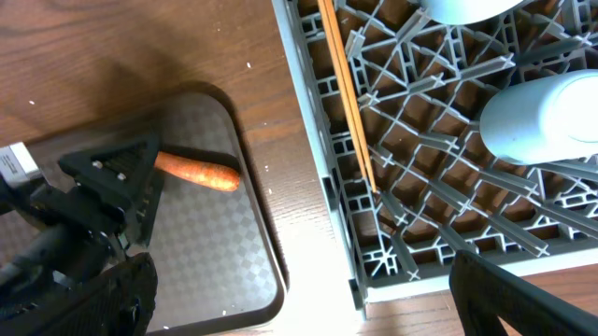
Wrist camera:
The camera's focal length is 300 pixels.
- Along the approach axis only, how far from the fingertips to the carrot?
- 9.5 in
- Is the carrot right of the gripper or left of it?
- left
